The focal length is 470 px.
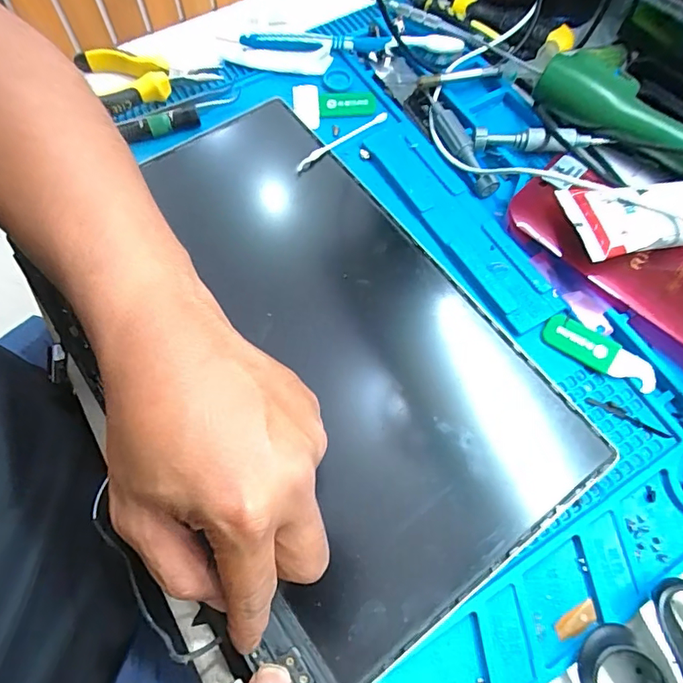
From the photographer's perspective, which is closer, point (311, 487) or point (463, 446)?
point (311, 487)

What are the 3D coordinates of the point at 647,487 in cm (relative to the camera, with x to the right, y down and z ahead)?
(17.7, 8.5, 27.7)

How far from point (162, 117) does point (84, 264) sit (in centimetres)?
21.6

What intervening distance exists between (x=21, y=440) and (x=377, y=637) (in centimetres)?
22.0

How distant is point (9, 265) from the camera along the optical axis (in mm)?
514

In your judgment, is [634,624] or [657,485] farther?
[657,485]

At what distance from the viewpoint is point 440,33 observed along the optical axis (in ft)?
1.315

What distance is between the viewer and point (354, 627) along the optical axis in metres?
0.234

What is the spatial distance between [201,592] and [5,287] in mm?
492

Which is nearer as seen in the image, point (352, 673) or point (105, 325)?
point (105, 325)

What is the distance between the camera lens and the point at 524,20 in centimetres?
38.6

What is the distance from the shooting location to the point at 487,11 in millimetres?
406

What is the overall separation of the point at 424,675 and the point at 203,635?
121mm

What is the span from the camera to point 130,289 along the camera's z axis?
0.665ft

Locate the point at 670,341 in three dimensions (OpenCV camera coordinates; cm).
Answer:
(21.0, 0.1, 31.0)

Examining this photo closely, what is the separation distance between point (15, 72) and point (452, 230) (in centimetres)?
26.6

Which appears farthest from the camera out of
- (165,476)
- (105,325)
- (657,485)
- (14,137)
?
(657,485)

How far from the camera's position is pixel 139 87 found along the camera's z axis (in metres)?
0.380

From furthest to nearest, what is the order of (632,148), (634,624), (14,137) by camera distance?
(632,148), (634,624), (14,137)

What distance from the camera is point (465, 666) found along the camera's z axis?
237 mm

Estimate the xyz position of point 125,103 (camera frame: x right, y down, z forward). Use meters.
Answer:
(-0.175, -0.191, 0.379)

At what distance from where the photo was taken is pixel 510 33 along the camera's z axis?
1.286 feet

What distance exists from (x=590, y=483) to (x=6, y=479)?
32.1 cm
